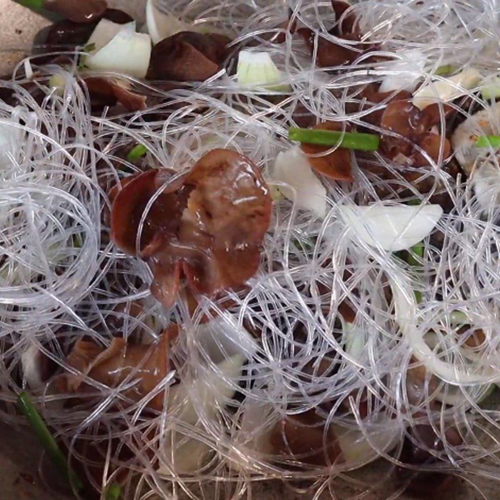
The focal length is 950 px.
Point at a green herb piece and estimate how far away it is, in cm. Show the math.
Location: (47, 440)
Endpoints: (20, 394), (79, 490)
Apparent size = √((79 - 20)² + (490 - 394)²) = 113 px
True size ≈ 3.4 cm
Distance = focal length · true size / apparent size = 950 · 3.4 / 113 = 28.6 cm
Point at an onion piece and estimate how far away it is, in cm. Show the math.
Location: (392, 224)
Endpoints: (344, 221), (435, 224)
Apparent size = √((435 - 344)² + (224 - 221)²) = 91 px
True size ≈ 2.9 cm
Distance = focal length · true size / apparent size = 950 · 2.9 / 91 = 30.3 cm
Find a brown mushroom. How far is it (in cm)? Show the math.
Location: (195, 224)
Endpoints: (119, 247), (270, 200)
Apparent size = √((270 - 119)² + (247 - 200)²) = 158 px
True size ≈ 4.8 cm
Distance = focal length · true size / apparent size = 950 · 4.8 / 158 = 28.9 cm
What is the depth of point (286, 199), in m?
0.304
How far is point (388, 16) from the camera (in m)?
0.329
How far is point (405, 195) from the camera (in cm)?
31.0
